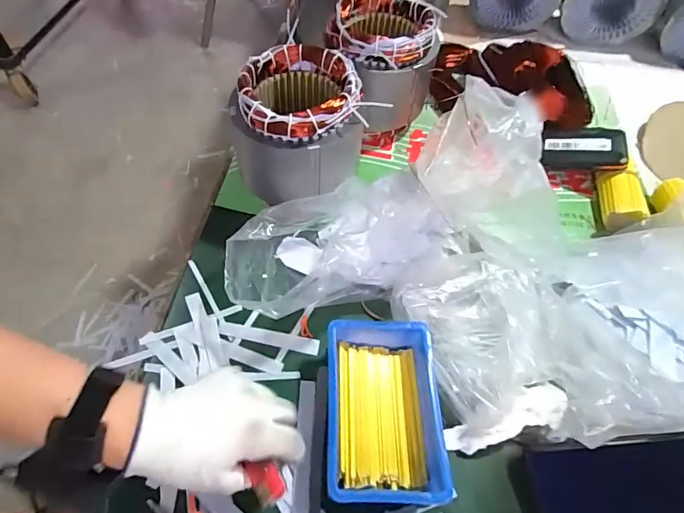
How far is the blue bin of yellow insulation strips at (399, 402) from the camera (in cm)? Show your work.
Endpoints: (391, 322), (391, 504)
Physical size ≈ 16.5 cm
Size in the image = 504 − 322 = 182 px
Focal length ≈ 440 px
Distance = focal length × physical size ÷ size in the image = 440 × 16.5 ÷ 182 = 39.9 cm
